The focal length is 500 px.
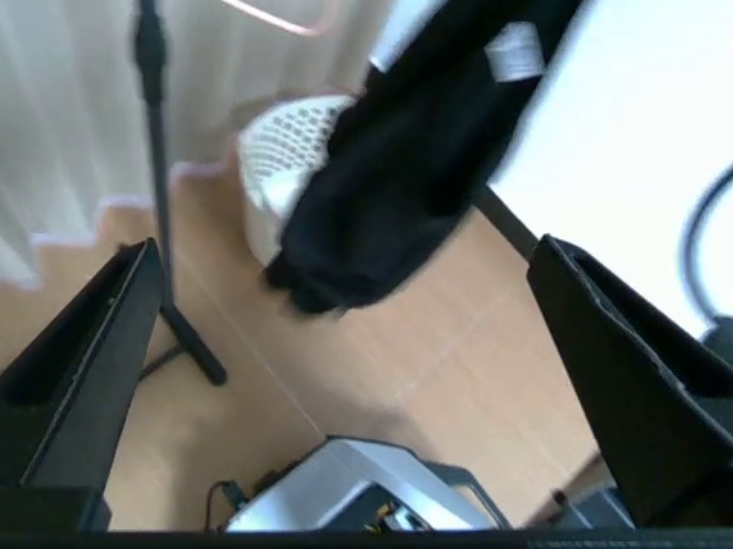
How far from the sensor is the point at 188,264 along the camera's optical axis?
1227 millimetres

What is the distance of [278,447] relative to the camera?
1.125m

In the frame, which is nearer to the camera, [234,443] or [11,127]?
[11,127]

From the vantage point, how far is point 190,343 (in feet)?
3.630

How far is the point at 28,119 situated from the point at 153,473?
2.394 feet

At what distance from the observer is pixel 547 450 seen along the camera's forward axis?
4.411 ft

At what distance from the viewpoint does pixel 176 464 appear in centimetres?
103.8

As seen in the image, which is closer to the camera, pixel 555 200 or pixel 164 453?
pixel 164 453

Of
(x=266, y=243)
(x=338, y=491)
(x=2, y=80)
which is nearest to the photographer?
(x=2, y=80)

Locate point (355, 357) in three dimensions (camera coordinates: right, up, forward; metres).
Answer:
(-0.036, -0.210, 1.277)

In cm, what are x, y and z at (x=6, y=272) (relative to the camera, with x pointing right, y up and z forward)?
(-79.5, 0.5, 102.3)

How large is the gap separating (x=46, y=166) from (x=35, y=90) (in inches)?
7.88

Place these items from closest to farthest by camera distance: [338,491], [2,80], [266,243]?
[2,80] → [338,491] → [266,243]

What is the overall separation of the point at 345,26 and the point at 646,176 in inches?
30.02

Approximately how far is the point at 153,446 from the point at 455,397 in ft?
2.447

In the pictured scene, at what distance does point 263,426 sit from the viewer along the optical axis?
1.134m

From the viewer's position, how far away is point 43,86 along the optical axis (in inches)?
28.06

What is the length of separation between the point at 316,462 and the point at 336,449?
0.044 metres

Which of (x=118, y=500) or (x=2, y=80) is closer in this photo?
(x=2, y=80)

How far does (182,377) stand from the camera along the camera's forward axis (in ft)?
3.650

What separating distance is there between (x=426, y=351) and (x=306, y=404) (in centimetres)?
35.9

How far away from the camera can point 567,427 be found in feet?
4.573

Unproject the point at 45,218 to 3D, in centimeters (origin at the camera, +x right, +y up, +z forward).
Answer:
(-69.3, 12.1, 100.6)
